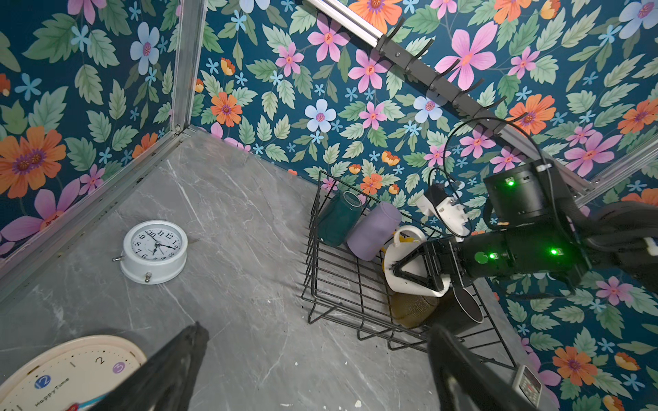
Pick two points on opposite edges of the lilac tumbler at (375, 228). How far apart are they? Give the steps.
Real size ≈ 14.6 cm
Edges: (354, 254), (394, 206)
Apparent size = √((394 - 354)² + (254 - 206)²) = 62 px
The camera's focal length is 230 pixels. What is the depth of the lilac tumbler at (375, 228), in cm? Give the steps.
Distance = focal length × real size / apparent size = 230 × 14.6 / 62 = 54.2 cm
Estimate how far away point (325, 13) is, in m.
0.501
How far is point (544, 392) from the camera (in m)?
0.614
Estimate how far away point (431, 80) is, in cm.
55.1
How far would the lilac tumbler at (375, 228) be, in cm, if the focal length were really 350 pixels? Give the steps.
Distance = focal length × real size / apparent size = 350 × 14.6 / 62 = 82.4 cm
